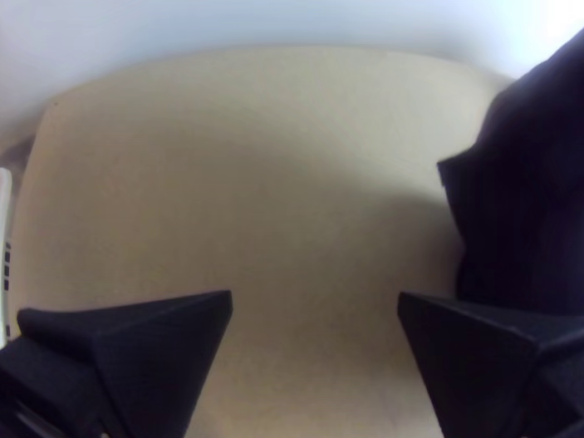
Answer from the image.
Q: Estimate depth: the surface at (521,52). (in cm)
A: The depth of the surface at (521,52) is 55.2 cm.
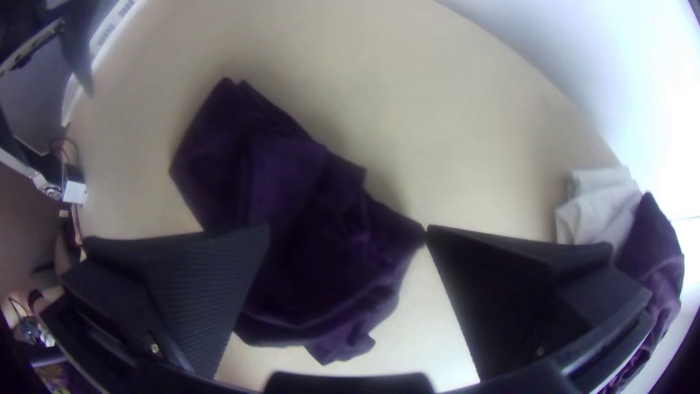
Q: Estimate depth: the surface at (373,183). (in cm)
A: The depth of the surface at (373,183) is 25.8 cm.
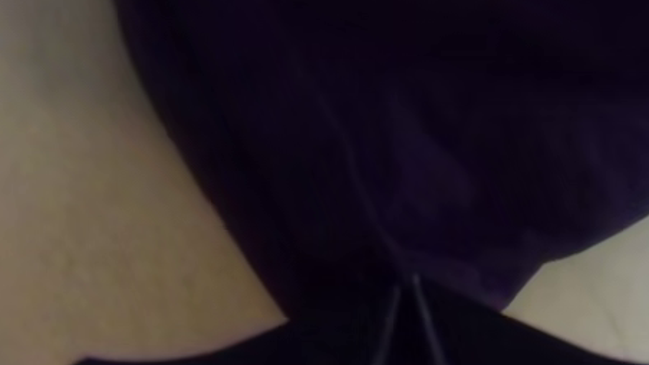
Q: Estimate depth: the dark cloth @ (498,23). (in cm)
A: The depth of the dark cloth @ (498,23) is 14.8 cm.
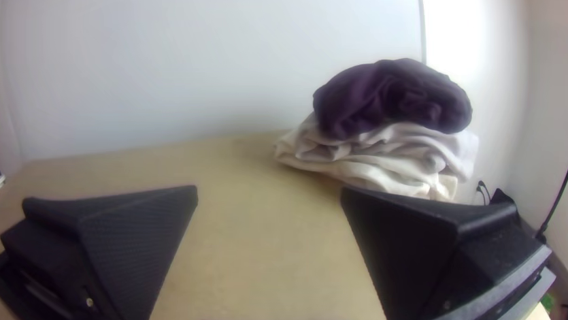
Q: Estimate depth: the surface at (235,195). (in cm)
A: The depth of the surface at (235,195) is 34.0 cm.
